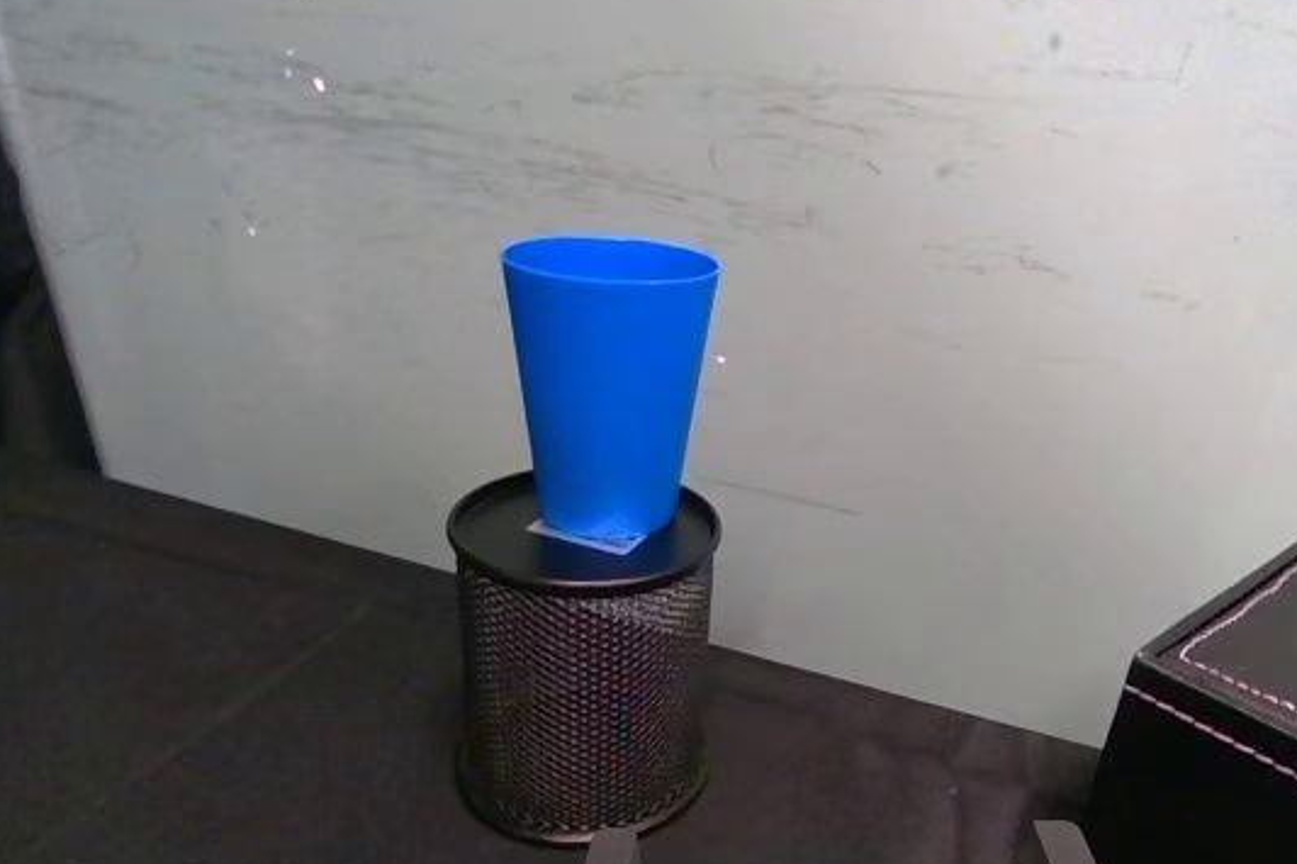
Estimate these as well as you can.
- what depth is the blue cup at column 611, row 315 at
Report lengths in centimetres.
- 25.7 cm
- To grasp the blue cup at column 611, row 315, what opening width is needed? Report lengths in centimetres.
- 5.0 cm
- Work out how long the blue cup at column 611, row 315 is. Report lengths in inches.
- 3.8 in
